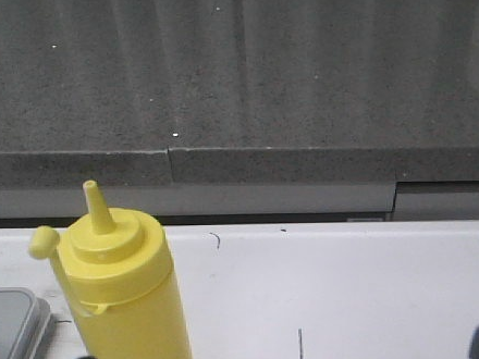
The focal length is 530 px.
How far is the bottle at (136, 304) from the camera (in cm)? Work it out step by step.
Physical size ≈ 5.9 cm
Opposite edges: (81, 334), (176, 284)
Size in pixels = sqrt((176 - 81)^2 + (334 - 284)^2) = 107 px
Depth = focal length * physical size / size in pixels = 530 * 5.9 / 107 = 29.2 cm
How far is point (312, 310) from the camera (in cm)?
47.4
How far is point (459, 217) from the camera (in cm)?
57.5
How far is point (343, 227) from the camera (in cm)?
56.3
